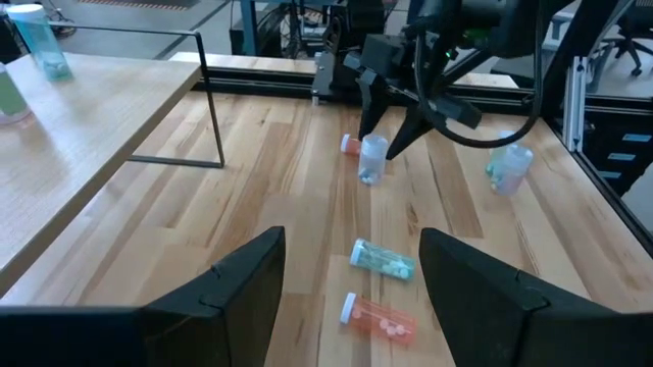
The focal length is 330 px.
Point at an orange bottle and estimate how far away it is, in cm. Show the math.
Position in the image: (365, 315)
Endpoints: (343, 306), (415, 334)
Apparent span = sqrt((415 - 343)^2 + (334 - 306)^2) = 77 px
Real span ≈ 6.9 cm
Depth = focal length * real span / apparent span = 330 * 6.9 / 77 = 29.6 cm
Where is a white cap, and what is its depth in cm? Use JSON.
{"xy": [348, 306], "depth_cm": 29.4}
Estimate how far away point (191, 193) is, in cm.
41.3
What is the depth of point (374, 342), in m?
0.287
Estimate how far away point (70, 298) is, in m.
0.304
